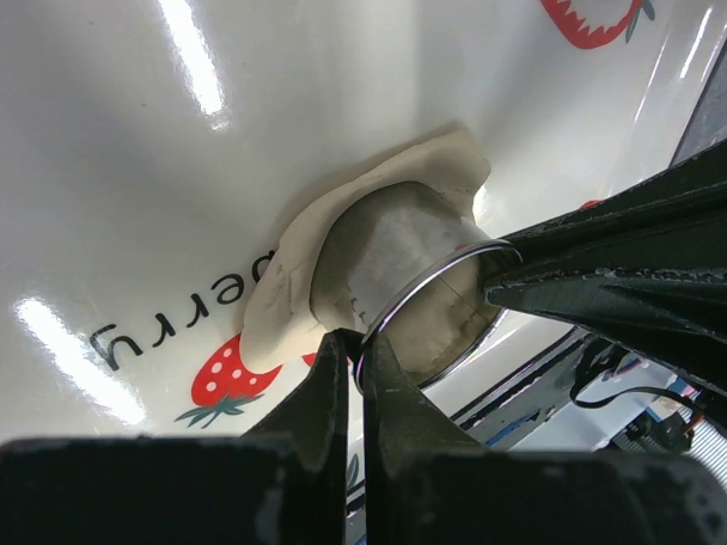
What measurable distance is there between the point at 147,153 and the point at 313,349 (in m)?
0.10

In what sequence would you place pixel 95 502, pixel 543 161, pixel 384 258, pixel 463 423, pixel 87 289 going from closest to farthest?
pixel 95 502
pixel 87 289
pixel 384 258
pixel 543 161
pixel 463 423

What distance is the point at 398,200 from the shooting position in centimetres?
14.1

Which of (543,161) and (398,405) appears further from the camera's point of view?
(543,161)

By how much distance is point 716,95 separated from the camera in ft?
0.81

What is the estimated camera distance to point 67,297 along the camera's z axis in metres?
0.11

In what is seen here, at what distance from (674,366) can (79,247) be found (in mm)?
150

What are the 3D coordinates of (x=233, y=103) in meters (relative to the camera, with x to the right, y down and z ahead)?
(-0.026, -0.034, 0.103)

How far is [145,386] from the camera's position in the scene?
141 mm

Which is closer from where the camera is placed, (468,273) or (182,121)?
(182,121)

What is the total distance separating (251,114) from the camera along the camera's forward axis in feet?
0.35

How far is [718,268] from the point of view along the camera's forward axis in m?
0.10

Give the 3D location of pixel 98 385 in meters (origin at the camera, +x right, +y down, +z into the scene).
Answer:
(-0.067, 0.029, 0.130)

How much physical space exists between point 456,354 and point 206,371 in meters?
0.08

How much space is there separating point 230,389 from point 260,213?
2.65 inches

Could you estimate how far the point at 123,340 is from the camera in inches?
4.96

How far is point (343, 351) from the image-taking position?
0.399 ft

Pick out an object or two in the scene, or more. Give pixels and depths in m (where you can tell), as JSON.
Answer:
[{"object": "tray", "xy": [29, 129], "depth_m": 0.084}, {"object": "ring cutter", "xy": [399, 243]}, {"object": "dough", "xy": [286, 273], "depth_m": 0.138}]
